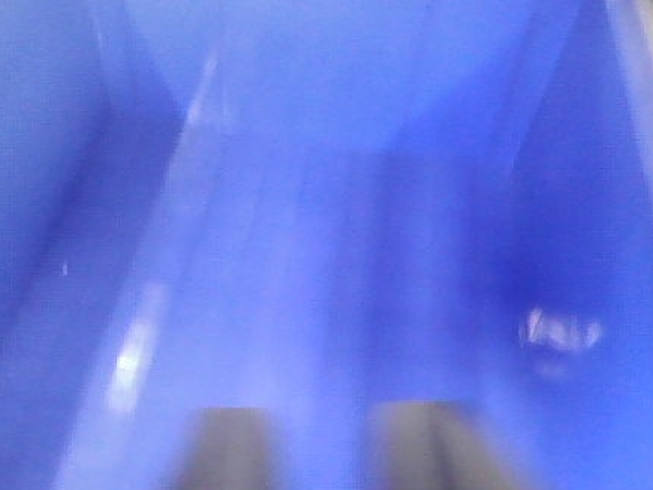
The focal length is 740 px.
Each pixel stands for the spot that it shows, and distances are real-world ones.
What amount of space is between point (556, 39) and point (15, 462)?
42.0cm

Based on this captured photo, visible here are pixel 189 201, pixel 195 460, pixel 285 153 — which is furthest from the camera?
pixel 285 153

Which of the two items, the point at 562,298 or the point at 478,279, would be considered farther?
the point at 478,279

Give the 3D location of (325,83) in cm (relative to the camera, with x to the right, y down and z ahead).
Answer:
(-0.1, -11.9, 54.5)

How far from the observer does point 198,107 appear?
1.854 ft

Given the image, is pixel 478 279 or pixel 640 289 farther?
pixel 478 279

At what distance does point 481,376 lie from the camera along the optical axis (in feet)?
1.49

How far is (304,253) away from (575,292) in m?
0.18

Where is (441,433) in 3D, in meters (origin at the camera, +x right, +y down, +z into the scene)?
(0.015, 0.025, 0.099)

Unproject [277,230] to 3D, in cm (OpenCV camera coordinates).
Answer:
(-3.4, -1.0, 51.8)

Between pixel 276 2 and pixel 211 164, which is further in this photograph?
pixel 211 164

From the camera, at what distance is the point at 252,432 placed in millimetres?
99

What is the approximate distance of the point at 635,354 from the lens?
0.32 meters

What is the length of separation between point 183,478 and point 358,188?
47.1 cm

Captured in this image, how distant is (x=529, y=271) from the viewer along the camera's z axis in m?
0.49

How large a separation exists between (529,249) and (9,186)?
327 mm

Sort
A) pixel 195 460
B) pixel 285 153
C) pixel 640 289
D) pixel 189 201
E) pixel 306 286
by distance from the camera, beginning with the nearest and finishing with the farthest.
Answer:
pixel 195 460 → pixel 640 289 → pixel 306 286 → pixel 189 201 → pixel 285 153

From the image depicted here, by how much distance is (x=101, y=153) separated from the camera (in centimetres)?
54.4

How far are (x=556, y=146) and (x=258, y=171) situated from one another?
212mm

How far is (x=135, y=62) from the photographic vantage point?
21.26 inches

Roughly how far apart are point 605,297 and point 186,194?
297mm

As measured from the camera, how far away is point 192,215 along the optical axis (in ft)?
1.70

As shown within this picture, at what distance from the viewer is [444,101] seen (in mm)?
547
